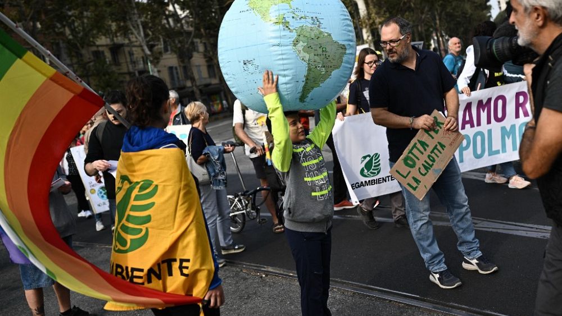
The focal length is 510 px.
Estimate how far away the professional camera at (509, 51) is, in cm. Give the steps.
Opposite edges: (474, 56), (538, 55)
Actual size ≈ 31.2 cm
Apparent size = sqrt((538 - 474)^2 + (56 - 55)^2) = 64 px
Distance = focal length * actual size / apparent size = 510 * 31.2 / 64 = 248.6 cm
